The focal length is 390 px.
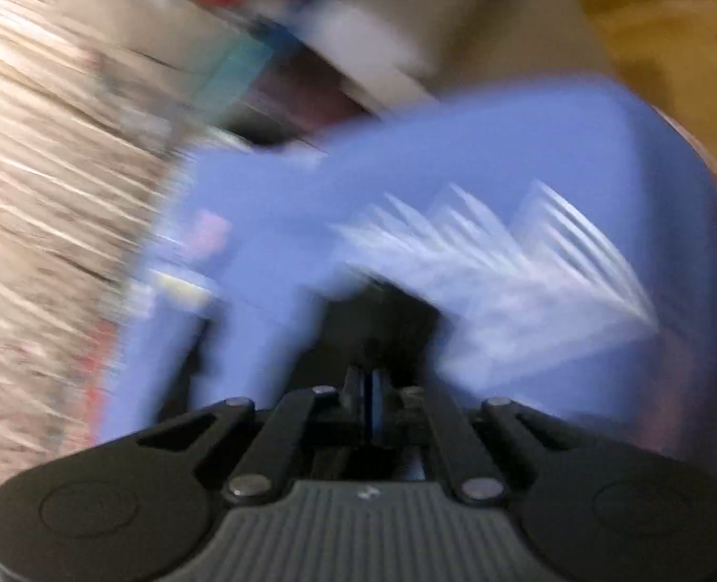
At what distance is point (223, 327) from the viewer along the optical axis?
1.501 feet

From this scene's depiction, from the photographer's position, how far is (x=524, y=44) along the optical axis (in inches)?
15.63

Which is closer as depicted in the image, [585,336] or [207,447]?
[207,447]

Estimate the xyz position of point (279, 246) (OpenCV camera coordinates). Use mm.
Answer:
(-86, -48, 417)

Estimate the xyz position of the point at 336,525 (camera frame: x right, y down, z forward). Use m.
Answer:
(-0.003, 0.033, 0.048)

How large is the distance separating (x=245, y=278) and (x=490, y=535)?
446 mm

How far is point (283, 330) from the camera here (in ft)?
1.098

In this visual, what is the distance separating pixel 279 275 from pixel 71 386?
1.336m

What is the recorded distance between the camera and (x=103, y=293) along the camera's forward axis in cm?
117.5

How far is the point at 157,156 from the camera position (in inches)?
45.19

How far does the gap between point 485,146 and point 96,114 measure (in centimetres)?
130.1

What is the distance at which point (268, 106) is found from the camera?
0.471 m

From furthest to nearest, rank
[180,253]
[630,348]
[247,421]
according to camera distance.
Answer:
[180,253]
[630,348]
[247,421]

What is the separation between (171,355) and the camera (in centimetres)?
57.7

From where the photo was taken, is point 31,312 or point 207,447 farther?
point 31,312

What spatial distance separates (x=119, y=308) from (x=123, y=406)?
0.331 m

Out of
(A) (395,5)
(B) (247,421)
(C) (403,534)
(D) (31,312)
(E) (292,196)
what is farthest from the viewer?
(D) (31,312)

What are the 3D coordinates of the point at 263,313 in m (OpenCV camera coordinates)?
(-0.093, 0.023, 0.378)

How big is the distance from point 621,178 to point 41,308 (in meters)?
1.559

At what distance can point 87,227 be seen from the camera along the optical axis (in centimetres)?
108.9

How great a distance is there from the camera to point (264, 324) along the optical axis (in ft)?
1.205

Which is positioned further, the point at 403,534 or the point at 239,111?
the point at 239,111

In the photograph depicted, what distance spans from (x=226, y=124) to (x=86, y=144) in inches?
33.96
